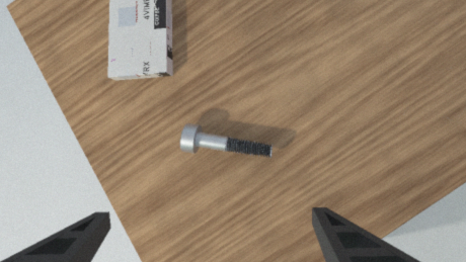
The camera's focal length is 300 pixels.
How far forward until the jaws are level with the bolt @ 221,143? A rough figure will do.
27cm
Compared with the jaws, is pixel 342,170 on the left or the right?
Right
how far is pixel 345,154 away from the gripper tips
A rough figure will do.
32cm
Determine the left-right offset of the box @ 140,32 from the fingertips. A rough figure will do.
Left by 13cm
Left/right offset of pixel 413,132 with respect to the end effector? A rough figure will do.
Right by 23cm
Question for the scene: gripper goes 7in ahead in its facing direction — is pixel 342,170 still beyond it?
Yes
